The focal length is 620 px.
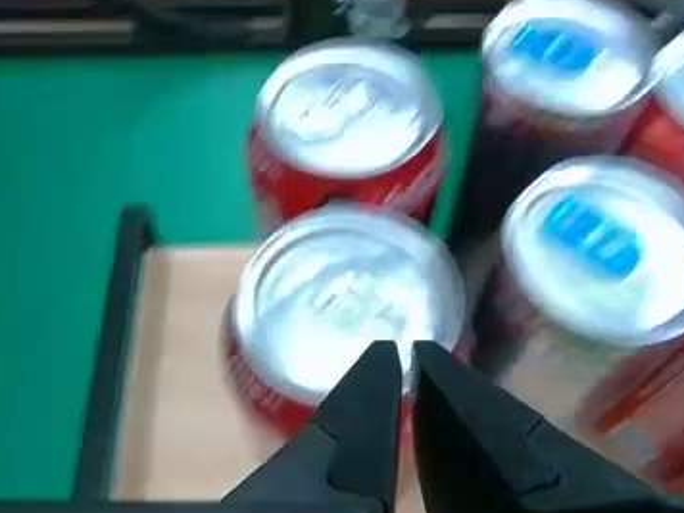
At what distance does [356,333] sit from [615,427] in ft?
0.471

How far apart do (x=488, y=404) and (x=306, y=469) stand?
27mm

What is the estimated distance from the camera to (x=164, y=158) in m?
0.525

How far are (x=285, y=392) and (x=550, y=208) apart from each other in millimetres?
81

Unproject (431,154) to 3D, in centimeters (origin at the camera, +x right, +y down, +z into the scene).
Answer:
(2.7, -3.1, 18.8)

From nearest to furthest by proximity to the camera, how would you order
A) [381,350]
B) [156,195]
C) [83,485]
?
[381,350] < [83,485] < [156,195]

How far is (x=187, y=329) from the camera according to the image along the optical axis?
28.4 centimetres

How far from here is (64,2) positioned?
1.978 ft

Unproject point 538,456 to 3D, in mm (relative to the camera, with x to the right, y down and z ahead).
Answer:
(21, 21, 65)

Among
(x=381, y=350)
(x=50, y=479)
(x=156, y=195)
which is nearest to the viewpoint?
(x=381, y=350)

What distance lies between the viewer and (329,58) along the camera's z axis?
0.203 m

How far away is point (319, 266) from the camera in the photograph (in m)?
0.161

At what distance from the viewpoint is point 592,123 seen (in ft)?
0.579

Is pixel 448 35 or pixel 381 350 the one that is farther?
pixel 448 35

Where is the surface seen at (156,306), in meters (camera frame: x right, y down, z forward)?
(-0.086, 0.023, 0.290)

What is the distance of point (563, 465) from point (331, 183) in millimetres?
125

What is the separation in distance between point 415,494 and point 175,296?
0.457 ft

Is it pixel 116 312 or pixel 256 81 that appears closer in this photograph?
pixel 116 312

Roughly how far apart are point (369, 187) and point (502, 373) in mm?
66

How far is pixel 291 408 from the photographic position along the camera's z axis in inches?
5.68

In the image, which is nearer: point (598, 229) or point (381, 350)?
point (381, 350)

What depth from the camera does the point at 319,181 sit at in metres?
0.178

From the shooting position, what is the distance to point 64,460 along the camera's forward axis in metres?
0.392
